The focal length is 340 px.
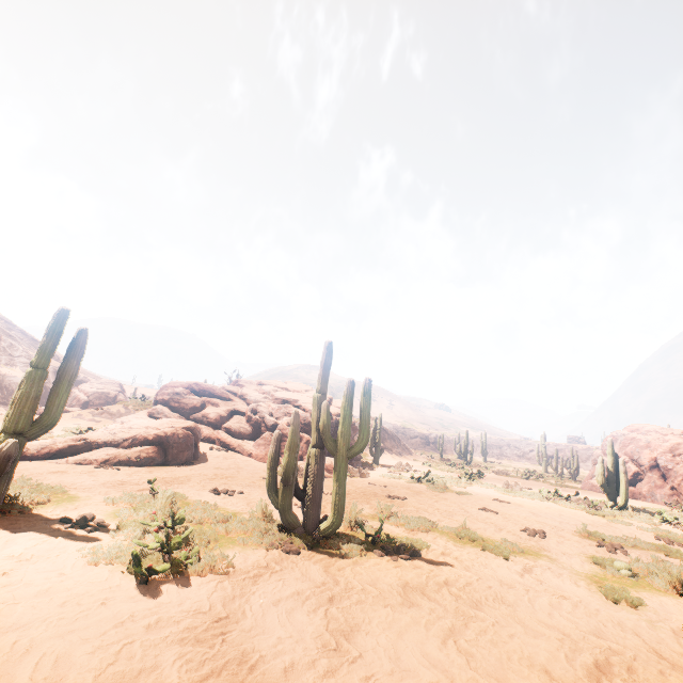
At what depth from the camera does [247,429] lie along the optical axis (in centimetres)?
1773

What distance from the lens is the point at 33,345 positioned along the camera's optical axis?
52719 millimetres

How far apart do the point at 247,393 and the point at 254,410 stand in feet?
7.57

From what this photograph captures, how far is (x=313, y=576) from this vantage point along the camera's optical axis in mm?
4781

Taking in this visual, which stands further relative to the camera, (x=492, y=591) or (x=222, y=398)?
(x=222, y=398)

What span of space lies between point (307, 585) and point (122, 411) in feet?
64.7

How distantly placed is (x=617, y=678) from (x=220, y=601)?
4077 millimetres

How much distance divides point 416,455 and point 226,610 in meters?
37.5

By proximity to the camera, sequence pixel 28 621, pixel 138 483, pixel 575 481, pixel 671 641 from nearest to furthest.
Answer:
pixel 28 621 < pixel 671 641 < pixel 138 483 < pixel 575 481

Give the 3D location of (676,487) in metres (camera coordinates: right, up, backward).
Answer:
(19.26, -8.38, -19.66)

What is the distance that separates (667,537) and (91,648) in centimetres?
1366

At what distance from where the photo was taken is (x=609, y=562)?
673 cm

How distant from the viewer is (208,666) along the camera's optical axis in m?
2.82

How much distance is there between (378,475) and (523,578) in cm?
1219

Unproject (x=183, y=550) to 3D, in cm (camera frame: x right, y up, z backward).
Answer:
(-239, -314, -514)

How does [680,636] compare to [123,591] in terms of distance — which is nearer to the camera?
[123,591]

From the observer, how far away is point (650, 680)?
330cm

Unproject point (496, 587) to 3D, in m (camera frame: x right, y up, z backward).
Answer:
(2.35, -3.72, -5.16)

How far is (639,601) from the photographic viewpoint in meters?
5.07

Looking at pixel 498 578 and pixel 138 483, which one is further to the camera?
pixel 138 483

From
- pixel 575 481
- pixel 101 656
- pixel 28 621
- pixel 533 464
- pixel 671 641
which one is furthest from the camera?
pixel 533 464

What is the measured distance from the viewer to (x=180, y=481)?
388 inches

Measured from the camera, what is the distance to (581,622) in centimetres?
434
